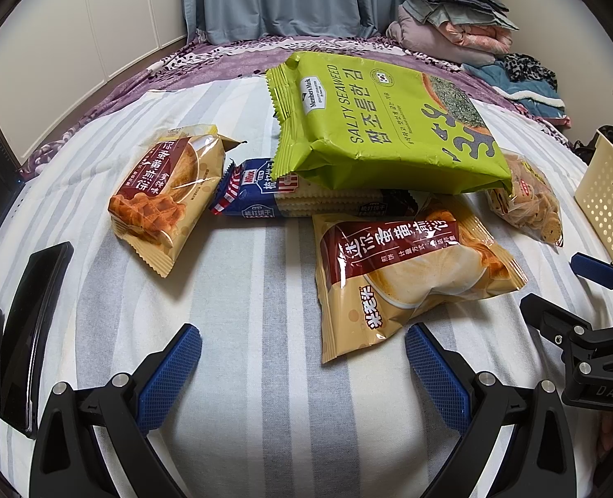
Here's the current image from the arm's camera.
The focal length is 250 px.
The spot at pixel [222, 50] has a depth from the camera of 84 cm.
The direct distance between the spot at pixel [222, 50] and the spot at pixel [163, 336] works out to 123 cm.
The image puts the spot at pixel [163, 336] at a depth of 11 cm.
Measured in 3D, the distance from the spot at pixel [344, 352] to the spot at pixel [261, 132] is 20 cm.
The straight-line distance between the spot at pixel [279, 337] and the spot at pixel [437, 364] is 7 cm.
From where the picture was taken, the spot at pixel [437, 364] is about 8 cm away.
